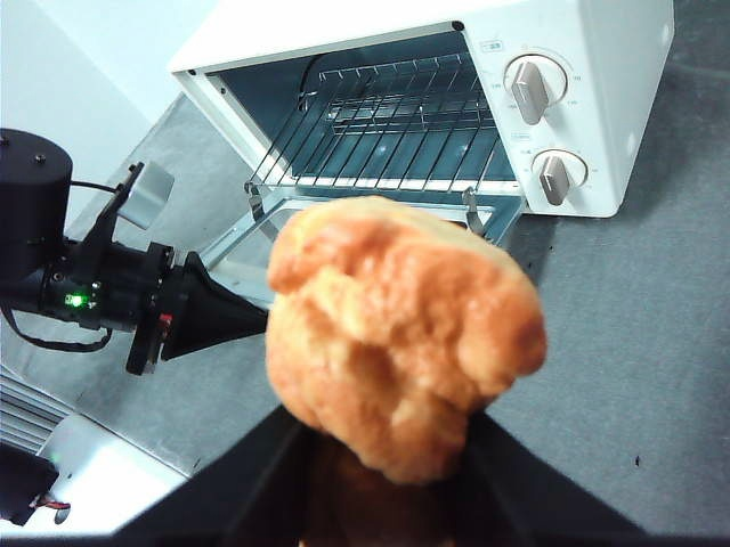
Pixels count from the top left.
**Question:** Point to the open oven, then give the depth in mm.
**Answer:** <605, 114>, 310 mm

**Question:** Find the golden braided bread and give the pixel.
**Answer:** <399, 329>

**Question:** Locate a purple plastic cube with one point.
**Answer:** I don't see the purple plastic cube anywhere in the frame.

